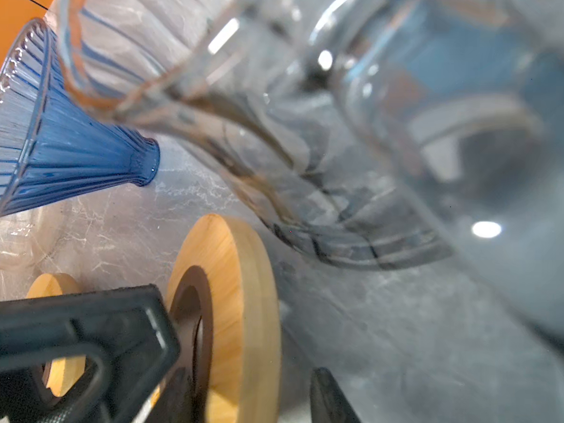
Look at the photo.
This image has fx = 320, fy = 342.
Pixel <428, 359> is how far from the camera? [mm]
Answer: Somewhere near 103 mm.
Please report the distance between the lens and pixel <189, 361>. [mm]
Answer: Maybe 101 mm.
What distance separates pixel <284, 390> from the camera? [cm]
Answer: Maybe 12.9 cm.
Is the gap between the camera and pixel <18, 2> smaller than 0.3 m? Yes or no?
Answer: no
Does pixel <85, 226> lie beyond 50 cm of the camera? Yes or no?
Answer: no
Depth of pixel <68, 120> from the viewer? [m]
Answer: It's about 0.135 m away.
